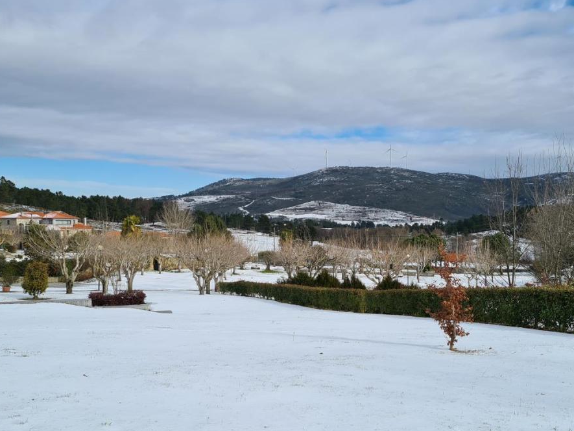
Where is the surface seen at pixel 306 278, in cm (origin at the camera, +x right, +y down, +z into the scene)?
(112, 365, 3245)

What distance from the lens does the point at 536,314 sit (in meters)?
18.1

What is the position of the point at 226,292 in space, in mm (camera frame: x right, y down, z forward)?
(-4206, 5362, 39270)

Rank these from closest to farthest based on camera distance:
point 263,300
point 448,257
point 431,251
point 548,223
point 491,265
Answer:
point 448,257 → point 548,223 → point 263,300 → point 491,265 → point 431,251

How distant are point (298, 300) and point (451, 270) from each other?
59.7 ft

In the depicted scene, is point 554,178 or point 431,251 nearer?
point 554,178

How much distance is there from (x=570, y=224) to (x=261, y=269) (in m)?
55.9

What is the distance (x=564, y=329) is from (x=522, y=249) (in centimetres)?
2252

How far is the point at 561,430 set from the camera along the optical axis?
632 cm

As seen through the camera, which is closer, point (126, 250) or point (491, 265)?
point (126, 250)

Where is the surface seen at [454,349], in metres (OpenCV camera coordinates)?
(3.78, 3.03, 12.66)

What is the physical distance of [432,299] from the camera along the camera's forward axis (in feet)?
75.0

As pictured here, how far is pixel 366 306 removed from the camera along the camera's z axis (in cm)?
2602

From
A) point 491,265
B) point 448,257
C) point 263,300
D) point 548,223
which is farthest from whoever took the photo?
point 491,265

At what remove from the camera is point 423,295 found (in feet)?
76.7

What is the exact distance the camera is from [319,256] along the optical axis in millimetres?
50157

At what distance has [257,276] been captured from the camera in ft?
203

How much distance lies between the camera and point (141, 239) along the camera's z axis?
4779 centimetres

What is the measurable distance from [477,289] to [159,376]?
48.9 ft

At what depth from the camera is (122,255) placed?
35.2 m

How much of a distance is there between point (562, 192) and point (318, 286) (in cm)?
1302

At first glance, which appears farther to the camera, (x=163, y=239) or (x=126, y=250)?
(x=163, y=239)

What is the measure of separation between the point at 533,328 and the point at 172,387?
46.3 ft
